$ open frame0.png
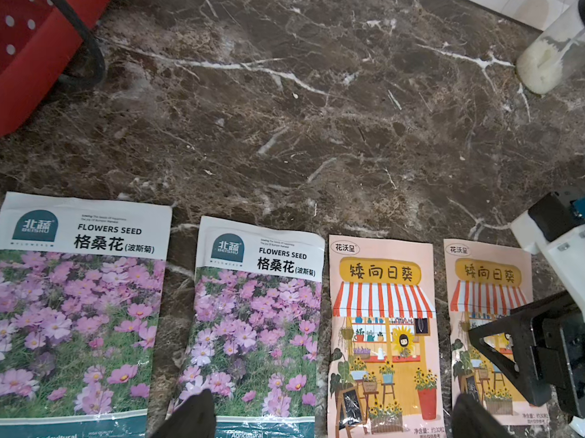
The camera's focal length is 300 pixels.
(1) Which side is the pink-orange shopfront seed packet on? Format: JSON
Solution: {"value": "right"}
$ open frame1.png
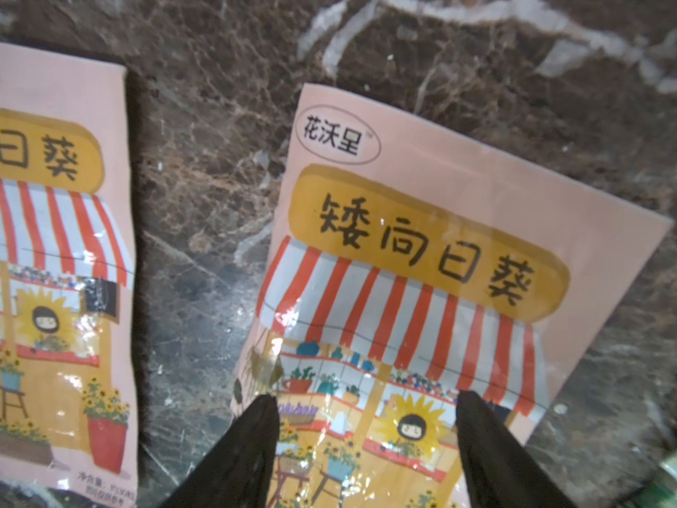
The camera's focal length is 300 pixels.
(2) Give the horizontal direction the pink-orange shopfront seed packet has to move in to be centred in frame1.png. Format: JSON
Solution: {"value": "right"}
